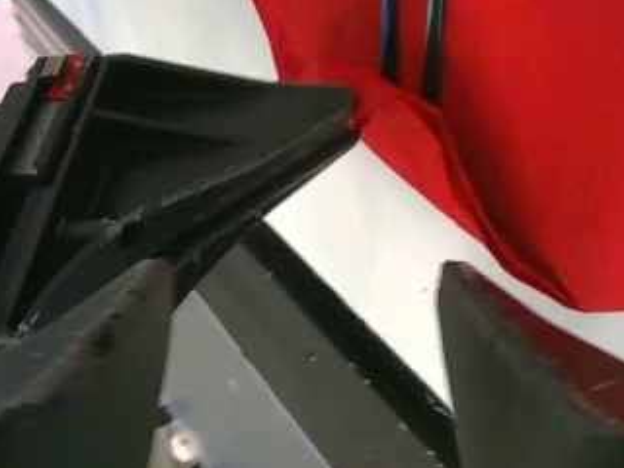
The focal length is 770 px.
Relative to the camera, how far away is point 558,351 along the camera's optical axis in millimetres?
97

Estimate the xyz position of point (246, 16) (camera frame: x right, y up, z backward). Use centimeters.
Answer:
(-3.2, 10.6, -36.5)

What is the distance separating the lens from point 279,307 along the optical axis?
0.477 m

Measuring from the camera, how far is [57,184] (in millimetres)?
215

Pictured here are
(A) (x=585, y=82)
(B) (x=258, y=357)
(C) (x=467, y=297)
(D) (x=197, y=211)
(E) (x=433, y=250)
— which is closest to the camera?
(C) (x=467, y=297)

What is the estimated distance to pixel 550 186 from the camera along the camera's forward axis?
0.744 ft

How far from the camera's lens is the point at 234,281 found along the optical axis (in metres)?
0.541

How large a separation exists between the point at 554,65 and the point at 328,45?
12.0cm

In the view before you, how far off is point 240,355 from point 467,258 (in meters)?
0.350

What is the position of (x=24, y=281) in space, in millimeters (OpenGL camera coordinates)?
(-75, -12, -199)

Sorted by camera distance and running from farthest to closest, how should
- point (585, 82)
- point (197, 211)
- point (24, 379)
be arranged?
point (197, 211), point (585, 82), point (24, 379)

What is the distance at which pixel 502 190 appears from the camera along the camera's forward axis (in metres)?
0.247

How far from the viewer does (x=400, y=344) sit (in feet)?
1.181

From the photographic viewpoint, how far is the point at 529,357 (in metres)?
0.095

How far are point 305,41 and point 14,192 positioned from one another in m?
0.150

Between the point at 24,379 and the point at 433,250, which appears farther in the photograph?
the point at 433,250

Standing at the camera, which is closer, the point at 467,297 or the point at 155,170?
the point at 467,297

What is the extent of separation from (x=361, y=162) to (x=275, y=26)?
7.5cm

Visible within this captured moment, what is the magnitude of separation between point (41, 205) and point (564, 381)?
6.43 inches

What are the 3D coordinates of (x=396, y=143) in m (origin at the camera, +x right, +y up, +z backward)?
(0.032, 0.035, -0.290)

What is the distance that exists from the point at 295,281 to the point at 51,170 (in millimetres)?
249

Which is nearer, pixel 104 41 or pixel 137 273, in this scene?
pixel 137 273

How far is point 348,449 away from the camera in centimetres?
46.8
